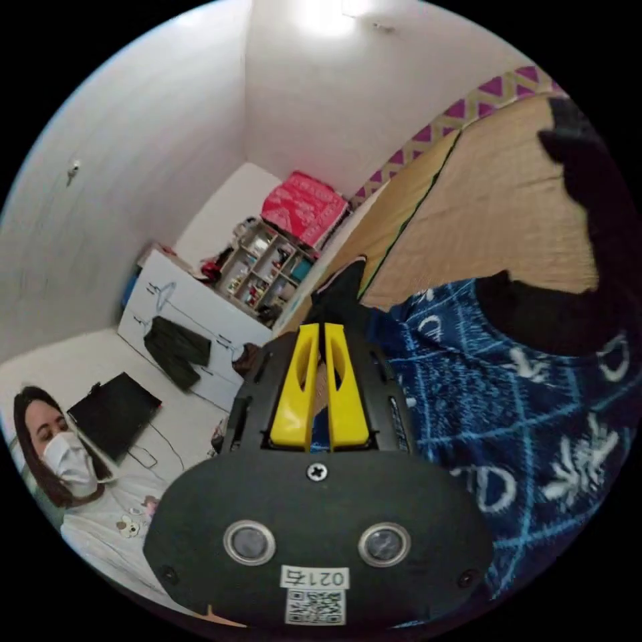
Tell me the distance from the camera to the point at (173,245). Approximately 2.43 m.
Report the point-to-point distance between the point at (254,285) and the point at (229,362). I'd say 1.19 m.
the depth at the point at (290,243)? Approximately 2.69 m.
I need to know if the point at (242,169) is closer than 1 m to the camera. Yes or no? no
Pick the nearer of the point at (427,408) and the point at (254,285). The point at (427,408) is closer to the camera.
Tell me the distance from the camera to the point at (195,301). Its depth is about 2.05 m.
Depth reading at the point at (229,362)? Close to 2.28 m.
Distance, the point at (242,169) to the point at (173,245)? It's about 1.79 m.
